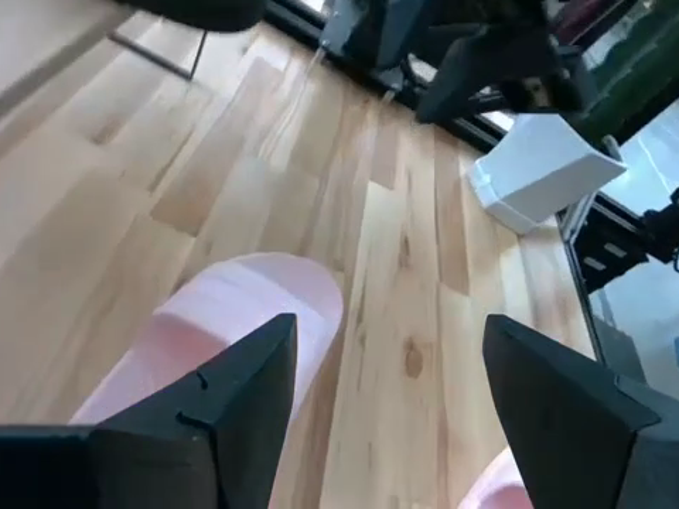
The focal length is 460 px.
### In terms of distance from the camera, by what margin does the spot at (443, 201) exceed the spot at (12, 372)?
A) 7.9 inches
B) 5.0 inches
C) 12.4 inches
C) 12.4 inches

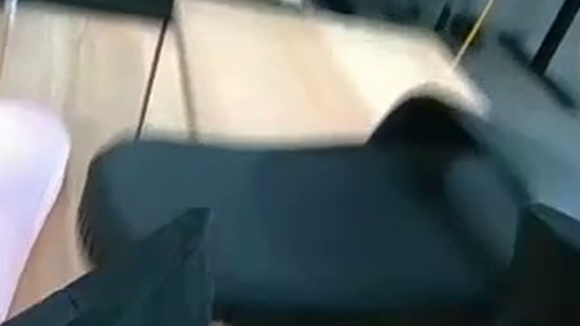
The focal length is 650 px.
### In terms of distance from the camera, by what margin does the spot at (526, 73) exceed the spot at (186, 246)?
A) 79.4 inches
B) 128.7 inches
B) 128.7 inches

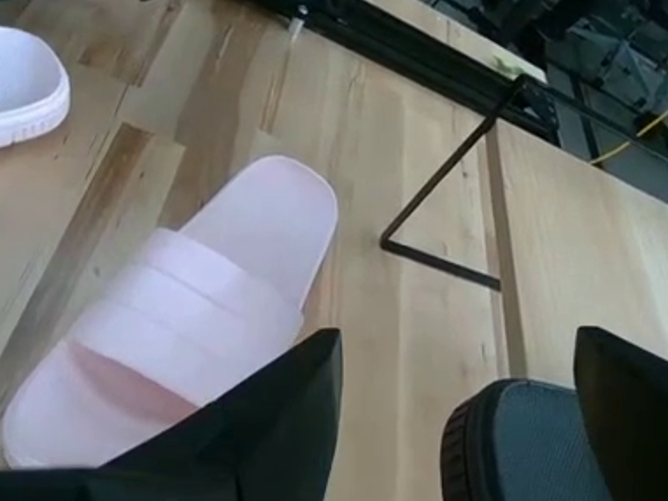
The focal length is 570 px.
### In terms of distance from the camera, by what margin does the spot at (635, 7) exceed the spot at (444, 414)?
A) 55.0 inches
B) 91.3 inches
B) 91.3 inches

